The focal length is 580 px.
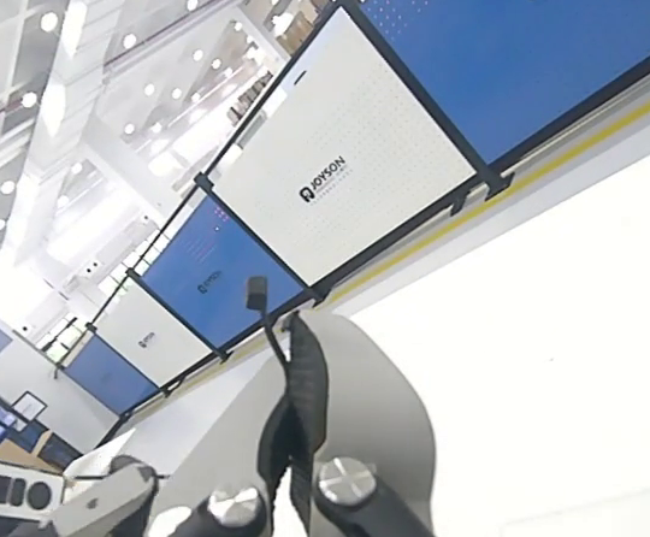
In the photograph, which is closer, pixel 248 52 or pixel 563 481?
pixel 563 481

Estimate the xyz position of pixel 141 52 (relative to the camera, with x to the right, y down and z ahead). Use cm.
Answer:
(-255.2, -292.6, 813.9)

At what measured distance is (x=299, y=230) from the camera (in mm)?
3140

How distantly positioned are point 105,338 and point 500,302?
13.708 ft

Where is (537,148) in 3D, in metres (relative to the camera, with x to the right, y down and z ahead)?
(0.902, -0.470, 2.455)

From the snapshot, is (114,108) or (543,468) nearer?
(543,468)

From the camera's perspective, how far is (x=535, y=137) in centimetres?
243.3

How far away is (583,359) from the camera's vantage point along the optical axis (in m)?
0.332

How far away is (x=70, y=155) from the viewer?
7.857 metres

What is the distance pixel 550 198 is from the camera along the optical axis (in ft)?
6.790

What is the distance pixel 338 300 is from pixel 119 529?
9.288 ft

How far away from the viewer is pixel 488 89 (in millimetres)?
2392

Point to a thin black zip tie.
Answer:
[260,300]

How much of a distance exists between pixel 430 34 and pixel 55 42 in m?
7.181

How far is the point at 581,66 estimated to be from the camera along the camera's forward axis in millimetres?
2234

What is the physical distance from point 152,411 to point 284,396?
4.499 m

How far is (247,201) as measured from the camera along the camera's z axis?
3.149 m

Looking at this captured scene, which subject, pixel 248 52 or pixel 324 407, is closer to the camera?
pixel 324 407
